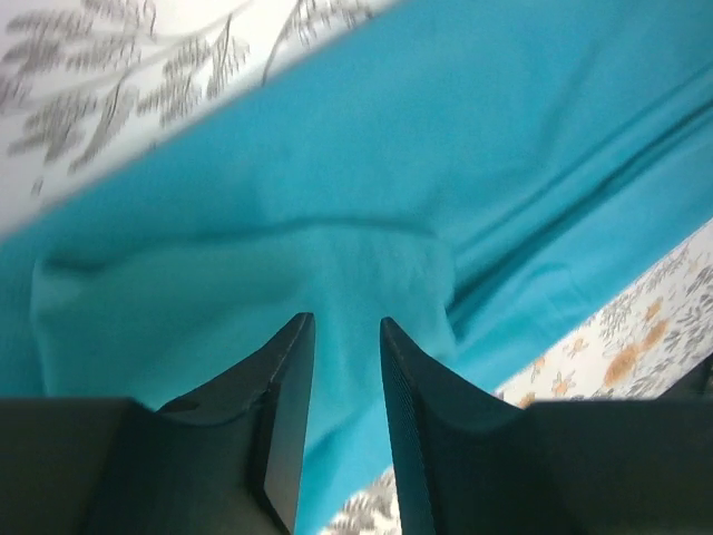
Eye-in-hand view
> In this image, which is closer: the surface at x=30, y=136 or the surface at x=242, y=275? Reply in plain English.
The surface at x=30, y=136, I think.
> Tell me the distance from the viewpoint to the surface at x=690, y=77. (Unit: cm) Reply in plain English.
The surface at x=690, y=77 sits about 23.5 cm away.
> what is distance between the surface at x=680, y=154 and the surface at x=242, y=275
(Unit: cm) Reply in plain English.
27.2 cm or so.
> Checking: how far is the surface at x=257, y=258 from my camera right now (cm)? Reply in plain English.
Close to 15.2 cm.
